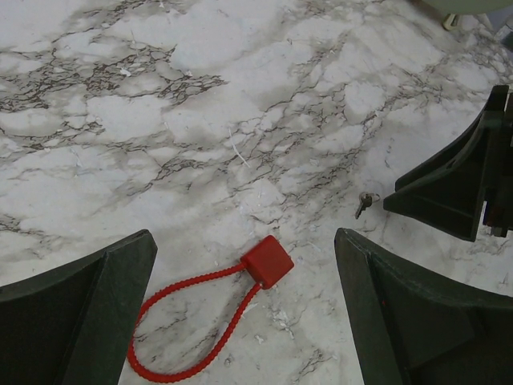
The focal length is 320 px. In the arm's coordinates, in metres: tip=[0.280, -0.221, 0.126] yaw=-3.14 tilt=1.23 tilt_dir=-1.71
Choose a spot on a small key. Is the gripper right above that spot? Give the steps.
Small key: pixel (365, 198)
Where the gripper would land: (195, 263)
Gap right in the picture ~ 0.177 m
Gap up in the picture ~ 0.075 m
Picture right, in the arm's axes = (cos(yaw), sin(yaw)) = (cos(-3.14), sin(-3.14)) = (-1.000, -0.002)
Picture up, in the arm's axes = (-sin(yaw), cos(yaw)) = (0.002, -1.000)
Move = gap right * picture right + gap up * picture up = 0.177 * (-1.000, -0.002) + 0.075 * (0.002, -1.000) = (-0.177, -0.075) m
Goal = tip + move = (0.280, -0.221) + (-0.177, -0.075) = (0.103, -0.296) m
Distance to move = sqrt((-0.177)**2 + (-0.075)**2) = 0.192 m
Lined up (within 0.02 m)? 0.192 >= 0.02, so no
